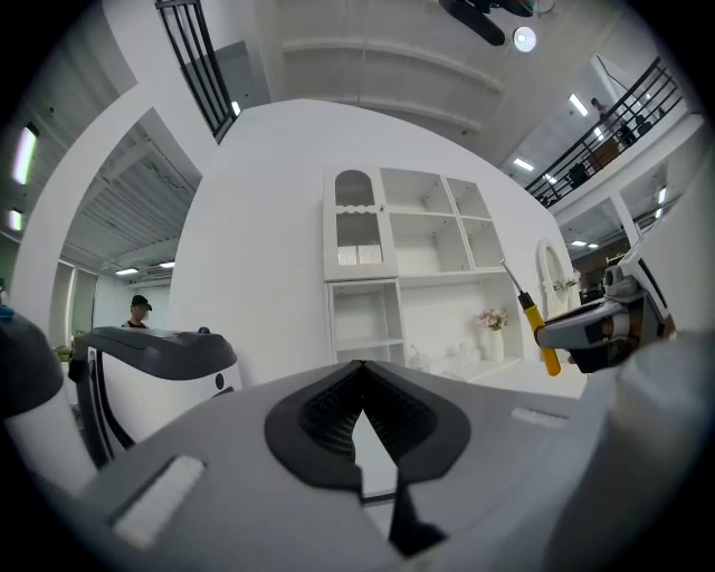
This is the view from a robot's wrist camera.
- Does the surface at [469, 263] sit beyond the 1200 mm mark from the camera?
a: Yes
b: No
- b: No
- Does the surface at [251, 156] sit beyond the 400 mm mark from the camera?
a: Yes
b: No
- a: Yes
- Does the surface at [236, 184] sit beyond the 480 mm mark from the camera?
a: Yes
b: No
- a: Yes
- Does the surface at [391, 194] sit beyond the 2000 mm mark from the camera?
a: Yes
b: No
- b: No
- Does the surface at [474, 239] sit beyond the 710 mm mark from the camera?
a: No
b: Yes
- b: Yes
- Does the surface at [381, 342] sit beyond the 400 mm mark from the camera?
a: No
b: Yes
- b: Yes
